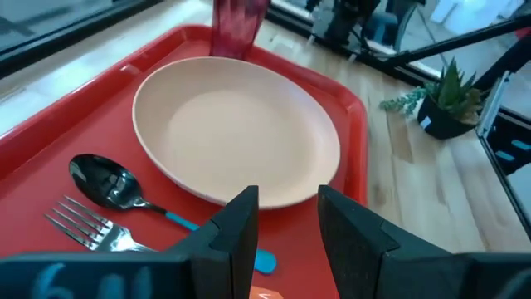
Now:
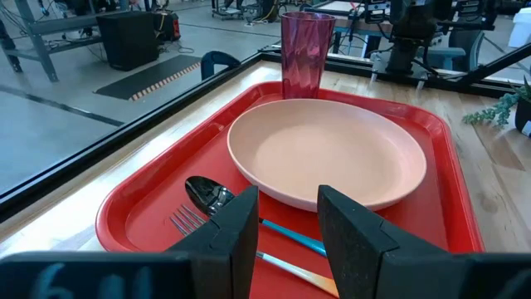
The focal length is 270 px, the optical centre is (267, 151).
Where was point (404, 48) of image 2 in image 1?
[345, 15]
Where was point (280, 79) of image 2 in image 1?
[209, 23]
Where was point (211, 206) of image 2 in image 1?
[109, 196]
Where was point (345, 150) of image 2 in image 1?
[268, 128]
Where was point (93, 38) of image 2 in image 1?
out of view
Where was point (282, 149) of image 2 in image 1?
[201, 120]
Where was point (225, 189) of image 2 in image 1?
[124, 175]
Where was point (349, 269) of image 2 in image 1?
on the gripper
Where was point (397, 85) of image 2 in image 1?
[331, 53]
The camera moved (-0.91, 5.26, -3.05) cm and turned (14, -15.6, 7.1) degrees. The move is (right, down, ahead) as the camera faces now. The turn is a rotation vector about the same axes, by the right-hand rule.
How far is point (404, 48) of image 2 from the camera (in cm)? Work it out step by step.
Match in image 1: (345, 15)
Lens distortion: small
Without the rotation = (345, 15) rotated by (-14, 15.6, -7.1) degrees = (407, 67)
Shift in y = 67 - 48 = 19 px
Pixels from centre = 67 - 151 = -84 px
Depth = (focal length * move down - pixels from centre * move ahead) / shift = (270 * 5.26 - (-84) * (-3.05)) / 19 = (1420.2 - 256.2) / 19 = 1164 / 19 = 61.3 cm
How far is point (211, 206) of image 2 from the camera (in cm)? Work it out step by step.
Match in image 1: (109, 196)
Lens distortion: small
Without the rotation = (109, 196) rotated by (-14, 15.6, -7.1) degrees = (198, 274)
Shift in y = 274 - 206 = 68 px
Pixels from centre = 274 - 151 = 123 px
Depth = (focal length * move down - pixels from centre * move ahead) / shift = (270 * 5.26 - 123 * (-3.05)) / 68 = (1420.2 - (-375.15)) / 68 = 1795.35 / 68 = 26.4 cm
